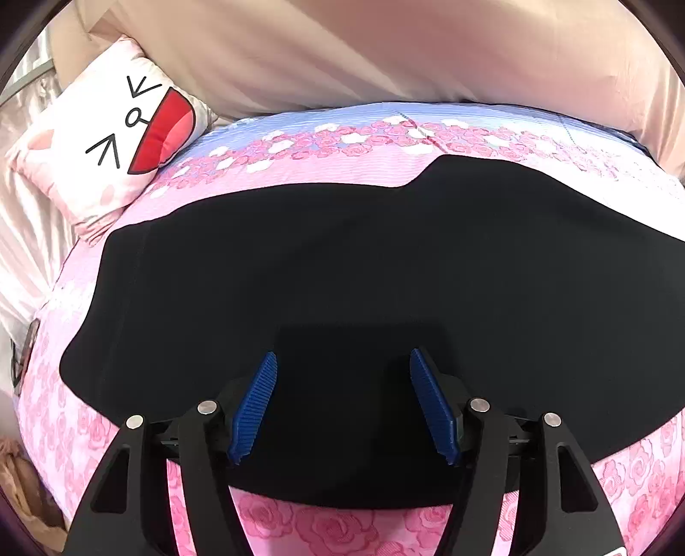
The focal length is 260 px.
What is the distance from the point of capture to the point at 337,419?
0.361 ft

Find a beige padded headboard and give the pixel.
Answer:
[386, 51]

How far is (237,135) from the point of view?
421mm

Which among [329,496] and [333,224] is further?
[333,224]

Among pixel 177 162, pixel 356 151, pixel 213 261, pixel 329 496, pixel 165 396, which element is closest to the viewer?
pixel 329 496

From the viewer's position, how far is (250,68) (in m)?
0.337

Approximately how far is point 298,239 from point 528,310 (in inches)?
5.72

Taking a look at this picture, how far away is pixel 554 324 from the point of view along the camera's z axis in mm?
112

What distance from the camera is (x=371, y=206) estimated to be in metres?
0.176

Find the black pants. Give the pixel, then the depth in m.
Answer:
(343, 265), 0.155 m

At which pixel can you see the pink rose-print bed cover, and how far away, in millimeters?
[300, 171], 278 millimeters

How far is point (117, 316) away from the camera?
0.165 m

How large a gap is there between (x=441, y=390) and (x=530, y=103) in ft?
1.658

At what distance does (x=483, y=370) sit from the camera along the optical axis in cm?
11.0

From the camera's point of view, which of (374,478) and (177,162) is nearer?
(374,478)

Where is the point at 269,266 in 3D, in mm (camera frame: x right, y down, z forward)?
(-45, -8, 163)

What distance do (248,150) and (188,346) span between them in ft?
1.073

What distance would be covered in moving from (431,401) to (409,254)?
0.089m

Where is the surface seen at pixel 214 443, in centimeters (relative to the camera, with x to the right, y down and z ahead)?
(-3.7, 4.6, 5.9)

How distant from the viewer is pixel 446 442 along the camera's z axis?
6.4 cm
